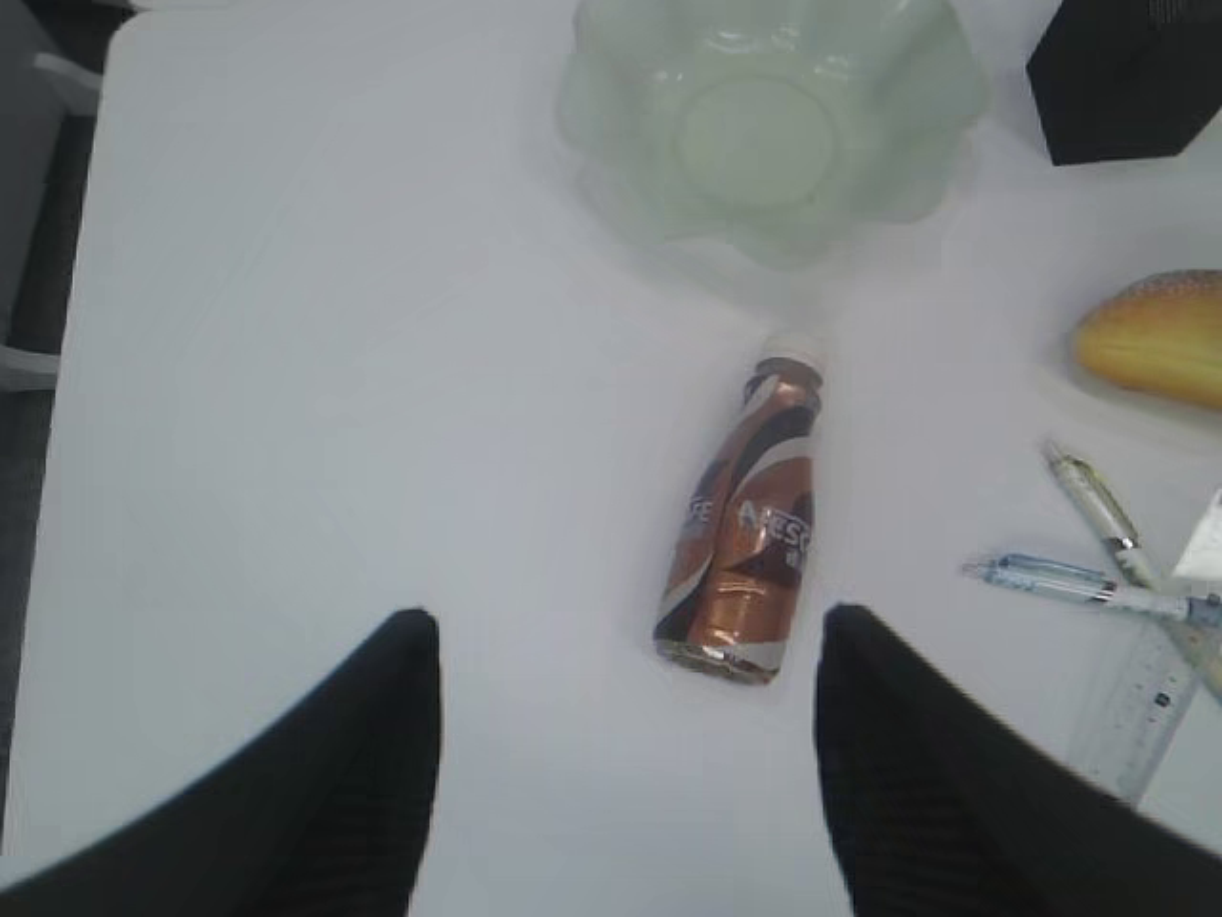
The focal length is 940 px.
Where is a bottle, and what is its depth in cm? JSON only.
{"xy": [745, 539], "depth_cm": 39.9}
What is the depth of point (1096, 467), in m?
0.47
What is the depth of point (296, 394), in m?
0.49
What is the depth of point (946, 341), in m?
0.49
